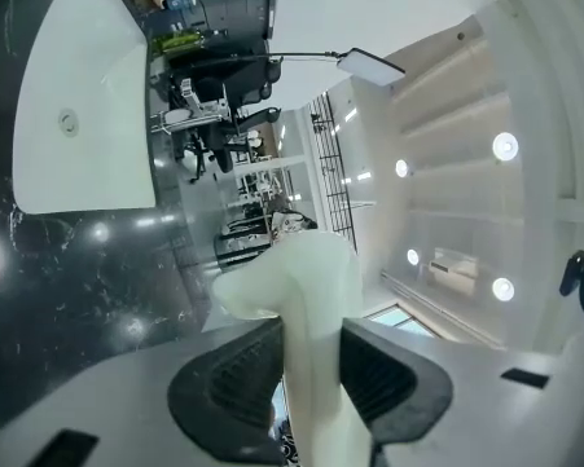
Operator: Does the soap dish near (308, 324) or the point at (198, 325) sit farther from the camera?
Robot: The point at (198, 325)
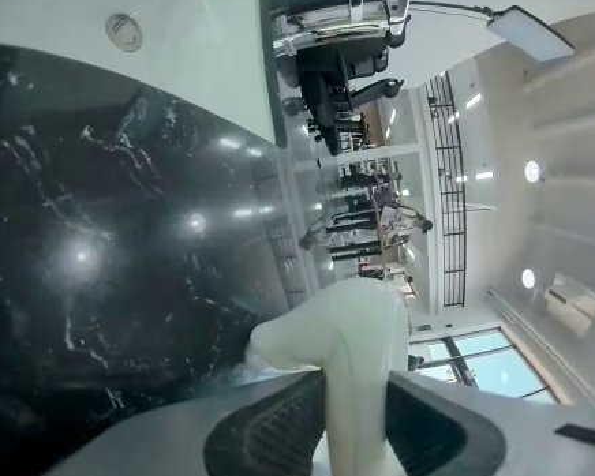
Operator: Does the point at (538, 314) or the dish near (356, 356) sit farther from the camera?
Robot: The point at (538, 314)
